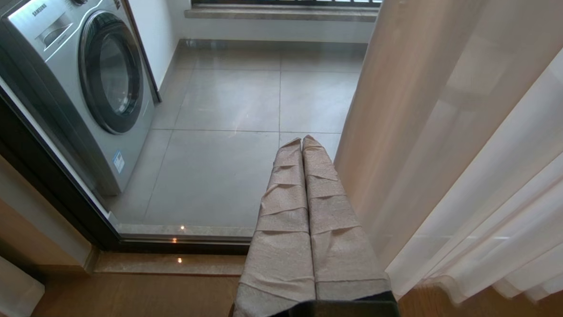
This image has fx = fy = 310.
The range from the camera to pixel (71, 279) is 1.176 meters.
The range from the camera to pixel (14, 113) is 0.694 meters.
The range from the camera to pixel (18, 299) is 1.028 meters.
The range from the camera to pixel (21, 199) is 0.854 meters.
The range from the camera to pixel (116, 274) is 1.195 meters.
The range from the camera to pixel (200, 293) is 1.158 meters.
